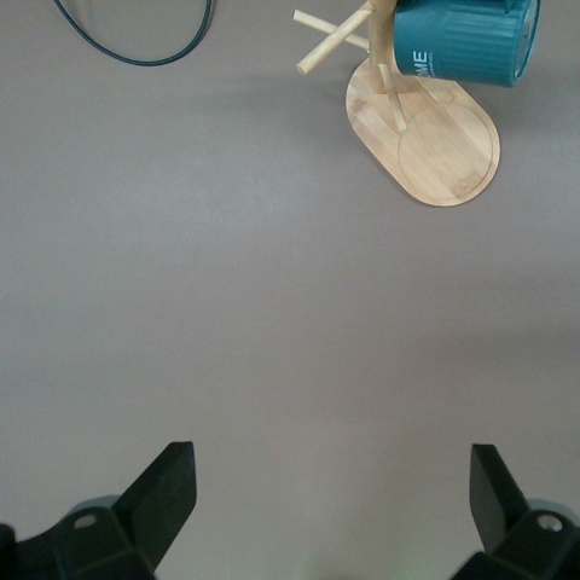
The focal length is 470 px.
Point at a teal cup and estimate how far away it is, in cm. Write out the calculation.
Location: (476, 41)
Opposite edges: (394, 43), (533, 43)
Size in the image = 533 − 394 = 139 px
Physical size ≈ 11.3 cm
Depth = focal length × physical size / size in the image = 470 × 11.3 / 139 = 38.2 cm
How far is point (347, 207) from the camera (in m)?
0.620
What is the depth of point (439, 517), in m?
0.679
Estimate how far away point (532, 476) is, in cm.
66.4
